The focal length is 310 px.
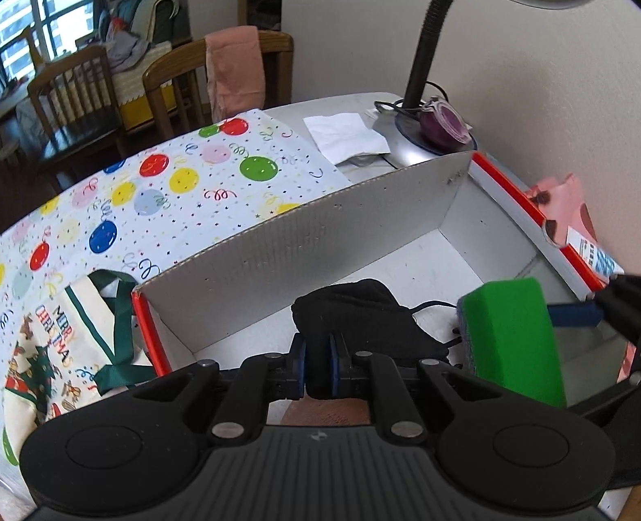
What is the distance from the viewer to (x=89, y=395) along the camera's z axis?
16.7cm

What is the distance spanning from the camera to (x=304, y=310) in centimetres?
14.4

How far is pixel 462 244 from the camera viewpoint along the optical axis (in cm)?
28.3

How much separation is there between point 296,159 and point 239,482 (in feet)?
1.16

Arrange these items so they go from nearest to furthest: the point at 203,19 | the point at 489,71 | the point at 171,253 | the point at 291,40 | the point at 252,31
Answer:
the point at 171,253
the point at 489,71
the point at 252,31
the point at 291,40
the point at 203,19

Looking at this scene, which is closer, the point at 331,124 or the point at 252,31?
the point at 331,124

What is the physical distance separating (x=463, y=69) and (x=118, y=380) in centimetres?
62.4

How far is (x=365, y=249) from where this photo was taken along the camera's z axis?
24.9 centimetres

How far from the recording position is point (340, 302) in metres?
0.15

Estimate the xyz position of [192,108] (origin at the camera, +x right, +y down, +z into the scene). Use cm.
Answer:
(-35.6, -42.8, 72.5)

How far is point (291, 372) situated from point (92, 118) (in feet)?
5.13

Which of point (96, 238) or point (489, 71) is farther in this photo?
point (489, 71)

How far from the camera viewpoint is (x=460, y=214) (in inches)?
10.64

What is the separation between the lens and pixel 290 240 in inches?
7.19

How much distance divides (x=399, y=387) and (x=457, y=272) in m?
0.23

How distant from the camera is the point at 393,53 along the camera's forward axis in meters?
0.51

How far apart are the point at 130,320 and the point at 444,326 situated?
261 millimetres

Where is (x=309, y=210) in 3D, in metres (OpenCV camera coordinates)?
(-0.006, -0.029, 0.174)

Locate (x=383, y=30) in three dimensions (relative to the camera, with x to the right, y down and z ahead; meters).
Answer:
(0.129, -0.475, 0.487)

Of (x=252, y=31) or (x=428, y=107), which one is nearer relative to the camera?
(x=428, y=107)

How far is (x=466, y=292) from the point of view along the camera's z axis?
10.49 inches

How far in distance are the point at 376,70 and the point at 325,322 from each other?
2.067 feet

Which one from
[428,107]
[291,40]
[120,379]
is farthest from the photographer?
[291,40]
